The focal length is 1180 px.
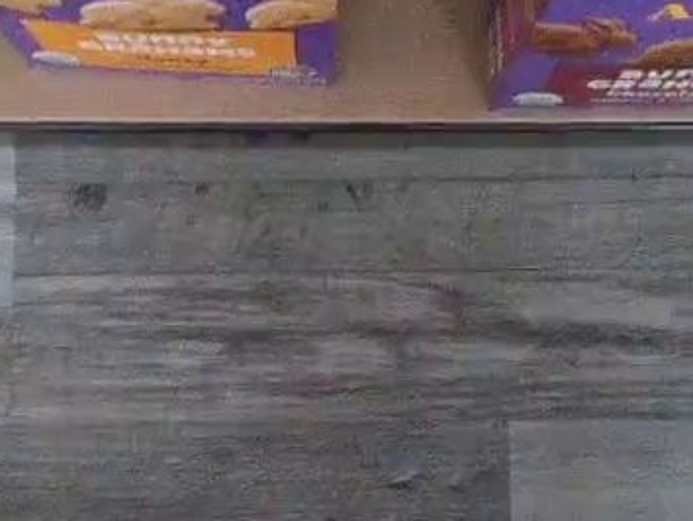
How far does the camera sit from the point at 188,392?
0.588 m

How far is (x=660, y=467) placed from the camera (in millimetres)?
588

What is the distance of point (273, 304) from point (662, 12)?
0.265 m

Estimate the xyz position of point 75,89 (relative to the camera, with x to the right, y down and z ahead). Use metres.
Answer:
(-0.123, -0.078, 0.535)

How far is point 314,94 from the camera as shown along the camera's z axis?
538mm

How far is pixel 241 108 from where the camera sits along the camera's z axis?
53.8cm

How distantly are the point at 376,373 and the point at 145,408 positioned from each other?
11.7 cm

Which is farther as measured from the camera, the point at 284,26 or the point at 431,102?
the point at 431,102

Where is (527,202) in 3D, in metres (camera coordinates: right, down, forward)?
(0.093, -0.030, 0.603)

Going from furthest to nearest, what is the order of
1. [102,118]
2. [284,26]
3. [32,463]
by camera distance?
1. [32,463]
2. [102,118]
3. [284,26]

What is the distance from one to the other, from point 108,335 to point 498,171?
0.215 metres

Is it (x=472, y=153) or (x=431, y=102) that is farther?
(x=472, y=153)

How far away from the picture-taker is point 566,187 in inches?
23.81

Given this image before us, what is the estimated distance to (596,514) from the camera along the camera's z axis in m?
0.585

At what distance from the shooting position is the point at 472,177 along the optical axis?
23.80 inches

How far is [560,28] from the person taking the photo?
413 mm

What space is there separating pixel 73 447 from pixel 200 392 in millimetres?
68

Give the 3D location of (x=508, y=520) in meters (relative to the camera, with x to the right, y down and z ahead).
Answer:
(0.080, 0.128, 0.584)

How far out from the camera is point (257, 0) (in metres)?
0.418

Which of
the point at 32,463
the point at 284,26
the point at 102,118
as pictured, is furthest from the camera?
the point at 32,463

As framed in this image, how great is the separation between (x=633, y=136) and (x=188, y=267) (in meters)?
0.237

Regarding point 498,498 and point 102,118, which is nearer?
point 102,118

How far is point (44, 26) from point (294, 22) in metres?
0.100
